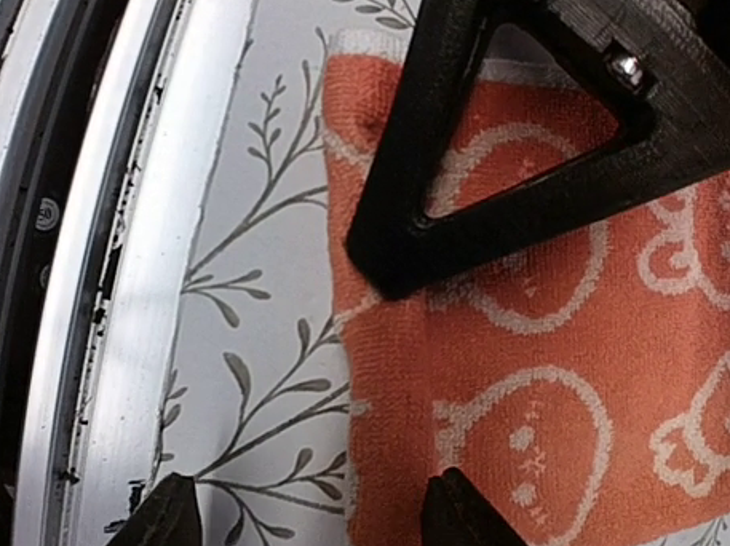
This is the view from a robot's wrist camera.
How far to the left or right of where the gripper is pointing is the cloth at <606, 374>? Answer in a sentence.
To be in line with the cloth at <606, 374>, the fingertips should slide 75mm to the right.
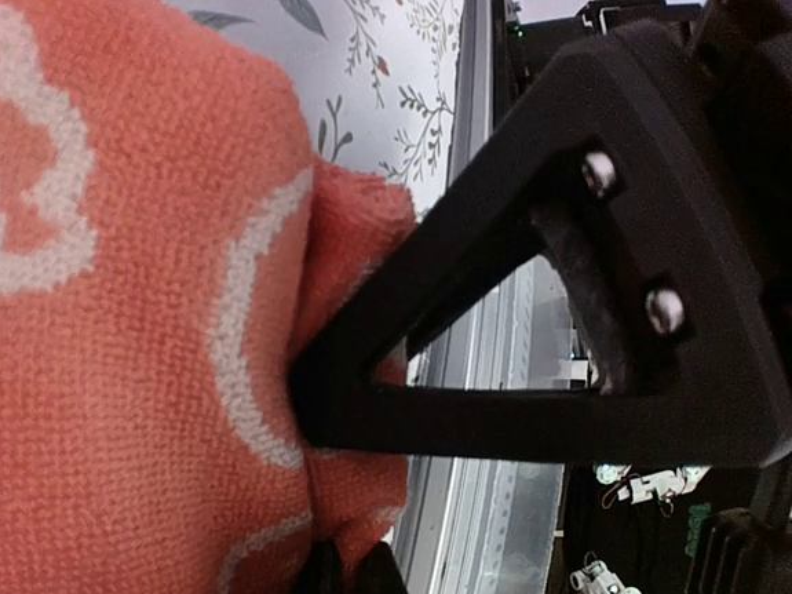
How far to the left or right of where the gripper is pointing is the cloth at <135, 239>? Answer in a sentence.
To be in line with the cloth at <135, 239>, the fingertips should slide 25mm to the left.
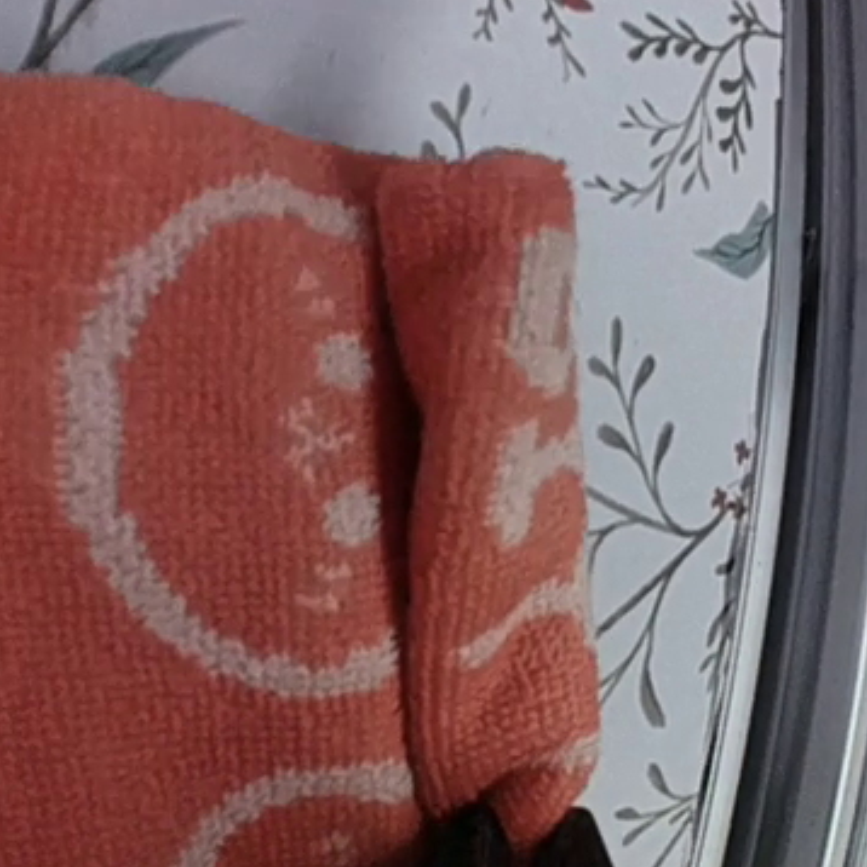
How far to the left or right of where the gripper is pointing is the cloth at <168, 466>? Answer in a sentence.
To be in line with the cloth at <168, 466>, the fingertips should slide 32mm to the left.
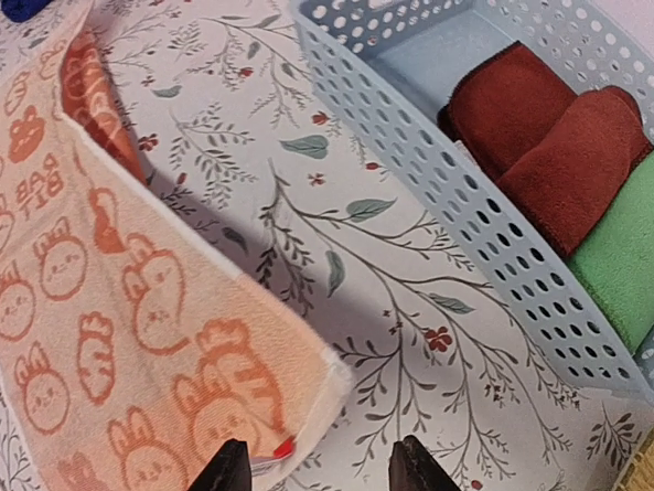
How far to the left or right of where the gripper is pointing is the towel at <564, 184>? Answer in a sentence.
To be in line with the towel at <564, 184>, the fingertips should slide 132mm to the right.
